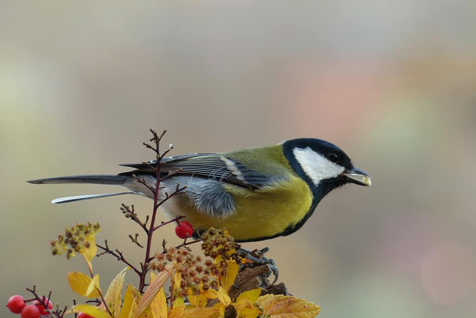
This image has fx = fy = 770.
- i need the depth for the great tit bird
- 31.5 centimetres
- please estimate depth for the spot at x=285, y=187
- 31.4 centimetres
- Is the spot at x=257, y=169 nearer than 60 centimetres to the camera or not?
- yes
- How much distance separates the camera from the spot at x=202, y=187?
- 31.0 centimetres
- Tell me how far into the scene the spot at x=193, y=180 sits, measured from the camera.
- 31.6 centimetres
